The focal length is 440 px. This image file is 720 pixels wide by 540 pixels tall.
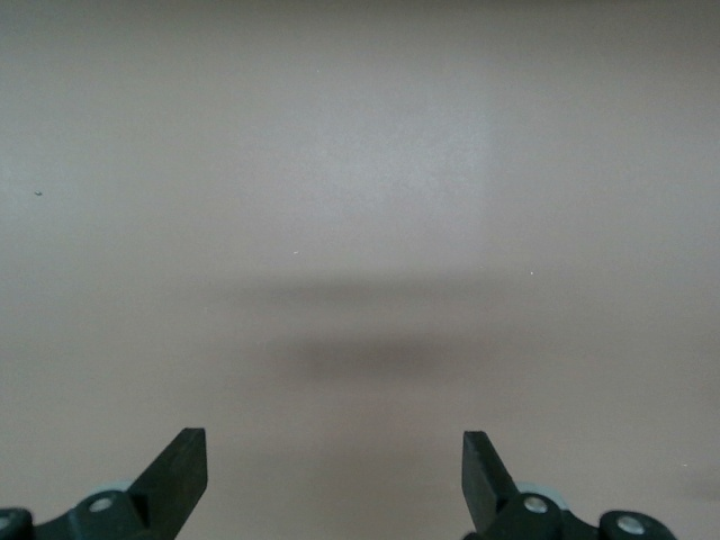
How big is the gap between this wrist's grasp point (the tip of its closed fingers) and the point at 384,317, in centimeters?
35.0

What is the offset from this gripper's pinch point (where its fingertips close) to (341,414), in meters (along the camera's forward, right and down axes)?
(0.364, -0.016, 0.107)

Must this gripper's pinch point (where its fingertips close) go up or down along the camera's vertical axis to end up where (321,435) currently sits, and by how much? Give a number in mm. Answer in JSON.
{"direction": "down", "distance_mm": 135}

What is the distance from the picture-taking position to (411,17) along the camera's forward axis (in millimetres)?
469

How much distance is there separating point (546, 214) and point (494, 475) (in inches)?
16.86

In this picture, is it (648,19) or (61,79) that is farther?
(61,79)

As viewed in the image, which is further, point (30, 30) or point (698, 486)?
point (698, 486)

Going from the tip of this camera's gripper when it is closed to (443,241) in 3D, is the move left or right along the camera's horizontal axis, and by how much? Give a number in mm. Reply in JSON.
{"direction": "right", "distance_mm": 102}

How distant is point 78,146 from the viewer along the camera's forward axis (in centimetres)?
49.9

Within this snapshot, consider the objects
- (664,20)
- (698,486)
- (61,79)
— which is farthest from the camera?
(698,486)

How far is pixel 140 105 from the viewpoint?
49.1cm

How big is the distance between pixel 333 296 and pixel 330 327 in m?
0.038

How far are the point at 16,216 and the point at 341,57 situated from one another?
1.390 feet

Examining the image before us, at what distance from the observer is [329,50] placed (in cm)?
47.7

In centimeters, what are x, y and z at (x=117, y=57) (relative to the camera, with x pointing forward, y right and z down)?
(48.5, -27.6, -24.4)

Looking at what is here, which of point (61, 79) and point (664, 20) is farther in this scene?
point (61, 79)

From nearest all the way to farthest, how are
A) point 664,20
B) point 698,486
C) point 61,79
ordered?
point 664,20, point 61,79, point 698,486

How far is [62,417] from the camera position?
1.775 ft

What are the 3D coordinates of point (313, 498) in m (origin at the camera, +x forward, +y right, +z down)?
(0.543, -0.063, 0.281)

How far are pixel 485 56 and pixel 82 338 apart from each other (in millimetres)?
573

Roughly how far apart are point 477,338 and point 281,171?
0.297 meters

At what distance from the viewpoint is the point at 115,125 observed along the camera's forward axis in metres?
0.495

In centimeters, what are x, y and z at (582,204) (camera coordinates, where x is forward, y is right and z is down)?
(48.8, 24.6, -8.0)

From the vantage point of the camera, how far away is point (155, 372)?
53.0cm

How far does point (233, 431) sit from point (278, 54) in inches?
17.53

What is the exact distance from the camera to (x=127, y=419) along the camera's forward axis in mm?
539

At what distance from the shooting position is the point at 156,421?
0.538 meters
